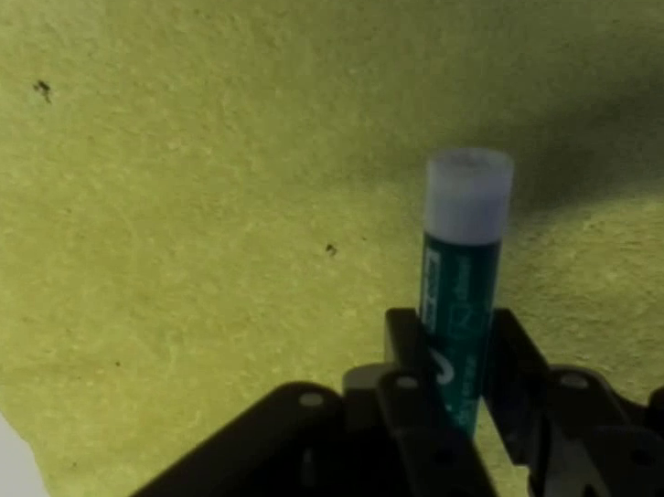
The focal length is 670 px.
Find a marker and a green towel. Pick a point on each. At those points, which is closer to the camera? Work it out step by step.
Marker: pixel (467, 172), depth: about 14.7 cm
Green towel: pixel (158, 100), depth: about 21.8 cm
Depths: 14.7 < 21.8
Closer: marker
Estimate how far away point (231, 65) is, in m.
0.209
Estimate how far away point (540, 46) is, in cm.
18.8
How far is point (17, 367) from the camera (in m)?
0.272
